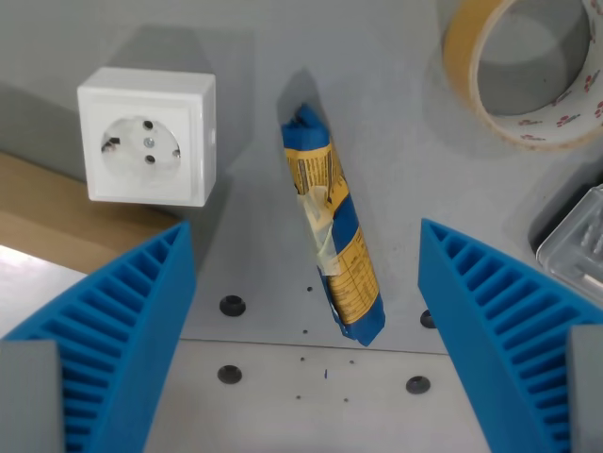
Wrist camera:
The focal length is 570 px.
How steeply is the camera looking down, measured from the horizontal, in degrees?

64

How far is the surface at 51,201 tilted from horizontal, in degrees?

89

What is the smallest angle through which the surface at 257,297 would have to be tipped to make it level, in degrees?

0

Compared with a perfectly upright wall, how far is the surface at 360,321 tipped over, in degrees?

63

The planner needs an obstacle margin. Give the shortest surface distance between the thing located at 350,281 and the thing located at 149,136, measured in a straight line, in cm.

3.6

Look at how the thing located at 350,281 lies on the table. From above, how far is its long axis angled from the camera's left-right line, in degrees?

73

